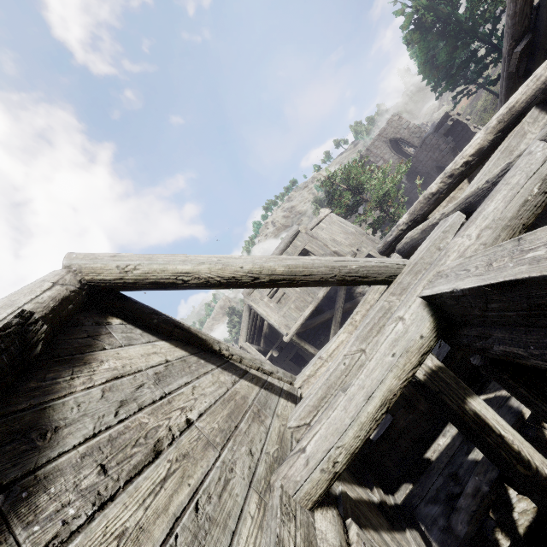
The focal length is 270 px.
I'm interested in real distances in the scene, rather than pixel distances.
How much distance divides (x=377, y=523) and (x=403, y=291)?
3399 mm

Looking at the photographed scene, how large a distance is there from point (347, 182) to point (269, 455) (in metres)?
18.0

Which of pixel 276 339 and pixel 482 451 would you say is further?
pixel 276 339

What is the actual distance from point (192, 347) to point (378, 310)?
2.82 m

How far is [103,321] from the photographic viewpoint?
118 inches

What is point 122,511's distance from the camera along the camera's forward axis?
1.44 m

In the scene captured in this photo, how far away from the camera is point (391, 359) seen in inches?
96.9

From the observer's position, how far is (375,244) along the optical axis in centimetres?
1529

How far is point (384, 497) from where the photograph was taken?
197 inches

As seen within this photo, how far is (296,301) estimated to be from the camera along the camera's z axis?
13125 millimetres

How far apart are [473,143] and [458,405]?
15.5 ft

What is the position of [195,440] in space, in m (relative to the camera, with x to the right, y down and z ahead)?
(-0.66, 1.41, 2.31)

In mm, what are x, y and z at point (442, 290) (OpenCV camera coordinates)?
(1387, 137, 2248)

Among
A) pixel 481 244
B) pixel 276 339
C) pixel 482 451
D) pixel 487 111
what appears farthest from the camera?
pixel 487 111

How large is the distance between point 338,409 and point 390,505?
14.9 feet

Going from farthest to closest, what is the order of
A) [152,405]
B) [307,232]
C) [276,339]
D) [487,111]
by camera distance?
[487,111], [276,339], [307,232], [152,405]

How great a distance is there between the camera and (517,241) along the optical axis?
1.75 metres

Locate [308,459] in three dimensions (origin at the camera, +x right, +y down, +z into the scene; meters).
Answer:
(0.31, 1.62, 2.38)

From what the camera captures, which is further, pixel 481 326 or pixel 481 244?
pixel 481 244

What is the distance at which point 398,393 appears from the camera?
247cm

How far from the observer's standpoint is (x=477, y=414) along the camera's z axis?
370cm

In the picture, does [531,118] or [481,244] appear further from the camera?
[531,118]

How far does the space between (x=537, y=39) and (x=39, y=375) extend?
10110 millimetres
